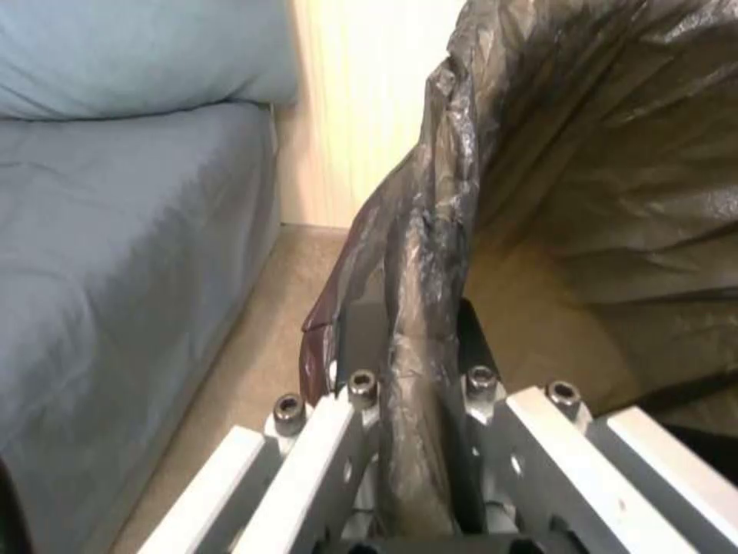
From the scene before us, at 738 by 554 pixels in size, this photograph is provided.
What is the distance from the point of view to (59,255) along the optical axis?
41.7 centimetres

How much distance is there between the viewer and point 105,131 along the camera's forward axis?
64.8cm

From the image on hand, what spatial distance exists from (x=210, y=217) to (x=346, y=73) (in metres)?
0.380

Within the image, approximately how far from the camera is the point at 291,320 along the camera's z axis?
0.791m

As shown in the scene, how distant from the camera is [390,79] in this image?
776 mm

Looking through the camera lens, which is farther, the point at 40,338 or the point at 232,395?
the point at 232,395

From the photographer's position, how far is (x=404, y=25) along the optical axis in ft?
2.360

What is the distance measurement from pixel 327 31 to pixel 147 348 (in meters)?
0.554

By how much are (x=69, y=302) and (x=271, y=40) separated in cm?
47.9

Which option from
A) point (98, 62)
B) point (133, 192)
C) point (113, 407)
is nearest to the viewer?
point (113, 407)

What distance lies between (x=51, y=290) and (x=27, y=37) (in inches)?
18.79

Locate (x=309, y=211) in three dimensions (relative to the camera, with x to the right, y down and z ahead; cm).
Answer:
(-15.2, -13.9, 97.4)

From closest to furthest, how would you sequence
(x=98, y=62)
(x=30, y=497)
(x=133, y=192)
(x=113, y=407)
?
1. (x=30, y=497)
2. (x=113, y=407)
3. (x=133, y=192)
4. (x=98, y=62)

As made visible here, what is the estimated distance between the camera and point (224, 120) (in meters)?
0.670

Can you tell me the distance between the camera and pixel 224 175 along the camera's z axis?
61.7cm

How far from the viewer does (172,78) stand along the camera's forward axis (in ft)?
2.150

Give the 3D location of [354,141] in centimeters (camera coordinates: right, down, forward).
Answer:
(-3.4, -24.2, 86.0)

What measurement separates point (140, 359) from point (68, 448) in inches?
4.00

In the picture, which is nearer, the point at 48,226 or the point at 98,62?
the point at 48,226

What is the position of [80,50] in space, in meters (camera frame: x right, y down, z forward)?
(-0.486, -0.297, 0.631)

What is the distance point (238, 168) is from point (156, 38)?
0.673 ft

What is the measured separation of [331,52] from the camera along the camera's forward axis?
2.513 ft

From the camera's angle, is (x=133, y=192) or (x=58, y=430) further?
(x=133, y=192)
